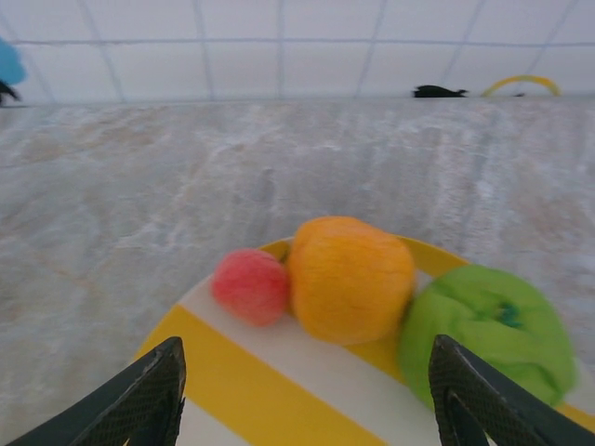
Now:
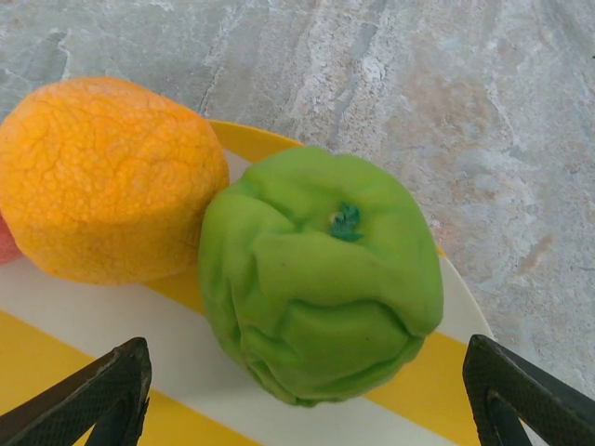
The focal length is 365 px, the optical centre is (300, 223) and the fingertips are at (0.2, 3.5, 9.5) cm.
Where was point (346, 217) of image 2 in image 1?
[510, 313]
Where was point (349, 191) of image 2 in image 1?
[510, 297]
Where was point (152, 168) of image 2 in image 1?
[389, 277]
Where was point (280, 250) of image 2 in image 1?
[476, 330]
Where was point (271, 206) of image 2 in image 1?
[459, 302]
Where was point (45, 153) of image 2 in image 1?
[338, 269]
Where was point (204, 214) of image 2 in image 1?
[411, 303]
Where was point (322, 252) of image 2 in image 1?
[500, 333]
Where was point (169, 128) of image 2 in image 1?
[395, 253]
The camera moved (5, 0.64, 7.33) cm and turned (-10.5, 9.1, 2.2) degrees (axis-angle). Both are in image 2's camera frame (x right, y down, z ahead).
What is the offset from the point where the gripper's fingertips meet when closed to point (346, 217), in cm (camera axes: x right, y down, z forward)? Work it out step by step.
In image 1: (510, 313)
Lens distortion: small
With the camera's turn undone = (510, 313) rotated by (10.5, -9.1, -2.2) degrees = (436, 234)
Disparity in x = 436 - 346 = 90 px
Pixels from centre = 436 - 300 = 136 px
Depth = (focal length * move right - pixels from centre * move ahead) / disparity = (365 * 5 - 136 * 7.33) / 90 = (1825 - 996.88) / 90 = 828.12 / 90 = 9.2 cm
Right of the camera = (x - centre x) * depth / focal length = (346 - 300) * 9.2 / 365 = 1.2 cm
Down from the camera = (y - centre y) * depth / focal length = (217 - 223) * 9.2 / 365 = -0.2 cm
Offset = (right, down, depth) - fingertips = (1.2, -0.2, 9.2) - (0.2, 3.5, 9.5) = (1.0, -3.7, -0.3) cm
Would the fingertips close on that exact spot? no
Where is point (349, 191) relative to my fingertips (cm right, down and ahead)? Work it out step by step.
In image 1: (510, 297)
Lens distortion: small
With the camera's turn undone = (510, 297) rotated by (10.5, -9.1, -2.2) degrees = (437, 220)
Disparity in x = 437 - 349 = 88 px
Pixels from centre = 437 - 300 = 137 px
Depth = (focal length * move right - pixels from centre * move ahead) / disparity = (365 * 5 - 137 * 7.33) / 88 = (1825 - 1004.21) / 88 = 820.79 / 88 = 9.3 cm
Right of the camera = (x - centre x) * depth / focal length = (349 - 300) * 9.3 / 365 = 1.2 cm
Down from the camera = (y - centre y) * depth / focal length = (191 - 223) * 9.3 / 365 = -0.8 cm
Offset = (right, down, depth) - fingertips = (1.2, -0.8, 9.3) - (0.2, 3.5, 9.5) = (1.0, -4.3, -0.2) cm
Would the fingertips close on that exact spot? no
